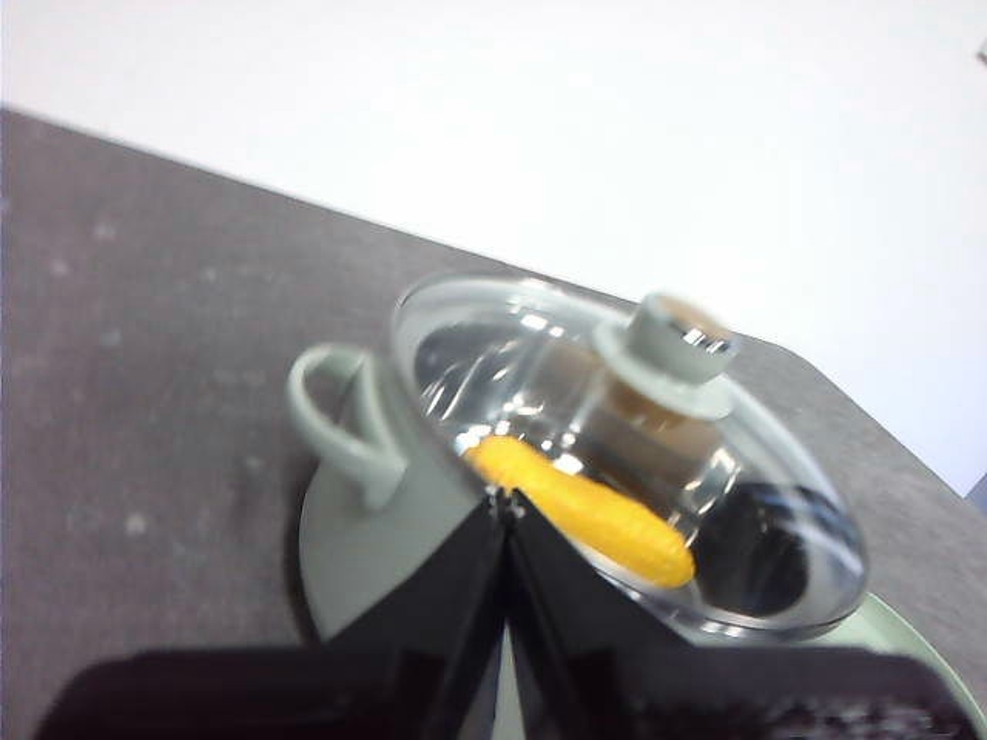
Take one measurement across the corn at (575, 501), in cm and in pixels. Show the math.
Physical span ≈ 12.9 cm
Edges: (477, 445), (693, 570)
Span in the image = √((693 − 477)² + (570 − 445)²) = 250 px
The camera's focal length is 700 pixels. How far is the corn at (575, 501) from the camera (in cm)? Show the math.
Distance = focal length × physical span / span in the image = 700 × 12.9 / 250 = 36.1 cm
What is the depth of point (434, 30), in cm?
71.0
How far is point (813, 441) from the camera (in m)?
0.815
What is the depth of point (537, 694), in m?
0.093
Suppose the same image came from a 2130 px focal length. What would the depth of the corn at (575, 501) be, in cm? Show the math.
Distance = focal length × physical span / span in the image = 2130 × 12.9 / 250 = 109.9 cm
